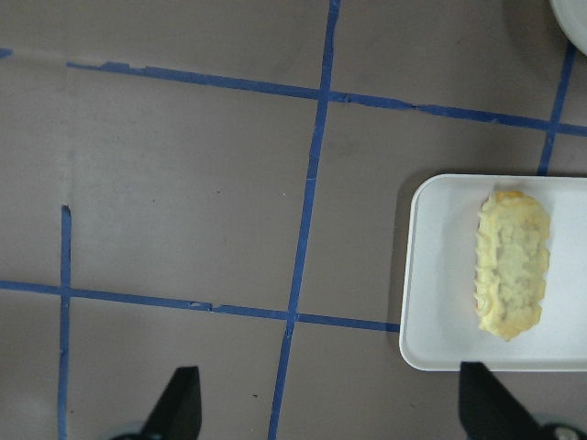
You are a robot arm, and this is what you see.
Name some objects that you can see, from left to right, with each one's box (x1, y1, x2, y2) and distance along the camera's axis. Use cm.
1. white rectangular tray: [400, 174, 587, 371]; 47.9 cm
2. yellow bread: [475, 191, 549, 341]; 42.2 cm

